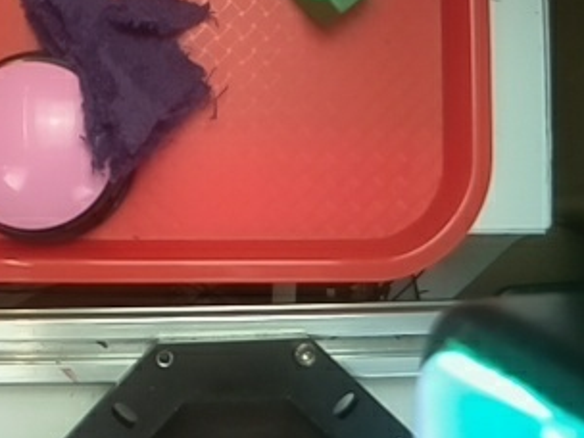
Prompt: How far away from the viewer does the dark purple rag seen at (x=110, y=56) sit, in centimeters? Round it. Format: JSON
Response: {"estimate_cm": 25}

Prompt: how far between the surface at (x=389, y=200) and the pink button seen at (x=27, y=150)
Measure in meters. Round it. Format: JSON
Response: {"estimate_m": 0.17}

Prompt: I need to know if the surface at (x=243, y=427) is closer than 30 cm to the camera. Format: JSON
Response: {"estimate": true}

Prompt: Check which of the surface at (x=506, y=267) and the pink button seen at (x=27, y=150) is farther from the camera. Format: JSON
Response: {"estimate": "surface at (x=506, y=267)"}

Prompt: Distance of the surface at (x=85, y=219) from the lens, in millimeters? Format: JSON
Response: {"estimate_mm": 280}

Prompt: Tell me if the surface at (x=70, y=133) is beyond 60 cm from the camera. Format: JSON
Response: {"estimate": false}

